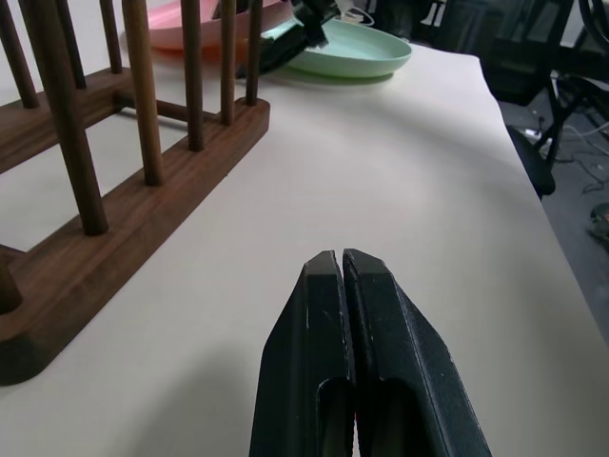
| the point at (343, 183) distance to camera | 224 mm |
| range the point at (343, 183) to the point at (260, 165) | 51 mm |
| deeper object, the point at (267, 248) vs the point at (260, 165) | The point at (260, 165) |
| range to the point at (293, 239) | 177 mm |
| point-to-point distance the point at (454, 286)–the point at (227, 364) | 105 mm |
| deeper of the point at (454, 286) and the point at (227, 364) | The point at (454, 286) |
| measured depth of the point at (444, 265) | 180 mm |
